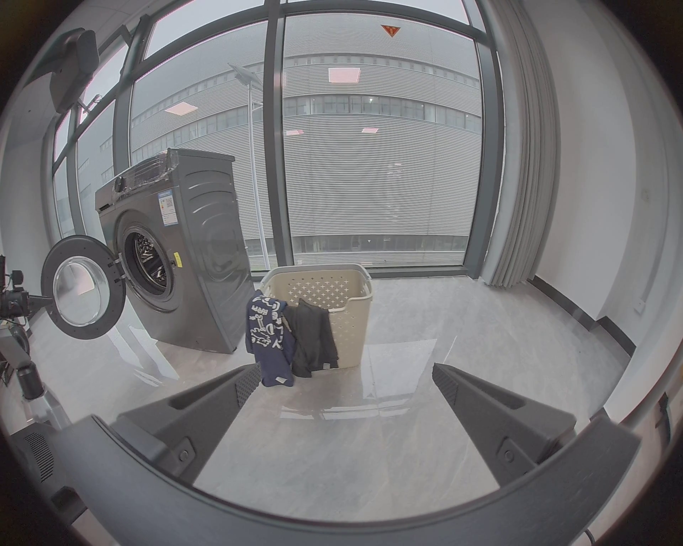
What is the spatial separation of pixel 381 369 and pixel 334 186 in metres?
1.080

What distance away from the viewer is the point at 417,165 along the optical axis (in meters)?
1.087

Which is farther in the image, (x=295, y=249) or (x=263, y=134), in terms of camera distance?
(x=295, y=249)

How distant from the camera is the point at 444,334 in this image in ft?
2.714

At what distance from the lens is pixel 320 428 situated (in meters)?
0.477

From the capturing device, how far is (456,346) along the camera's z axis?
754 millimetres

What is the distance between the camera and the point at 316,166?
108.0 centimetres

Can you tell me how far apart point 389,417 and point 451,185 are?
1.436 meters

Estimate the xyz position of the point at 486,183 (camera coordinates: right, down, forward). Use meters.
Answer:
(1.049, -0.647, 1.045)

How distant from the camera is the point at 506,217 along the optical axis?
96.9cm

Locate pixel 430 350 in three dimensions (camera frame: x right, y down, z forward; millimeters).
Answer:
(400, 353, 749)

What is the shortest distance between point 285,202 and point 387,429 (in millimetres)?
1283

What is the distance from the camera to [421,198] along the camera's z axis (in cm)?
119.4

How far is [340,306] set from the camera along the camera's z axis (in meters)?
0.827

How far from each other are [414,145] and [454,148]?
0.318m

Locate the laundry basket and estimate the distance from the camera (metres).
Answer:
(349, 312), 0.552 metres

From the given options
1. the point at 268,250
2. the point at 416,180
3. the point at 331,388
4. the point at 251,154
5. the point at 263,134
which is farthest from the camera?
the point at 268,250
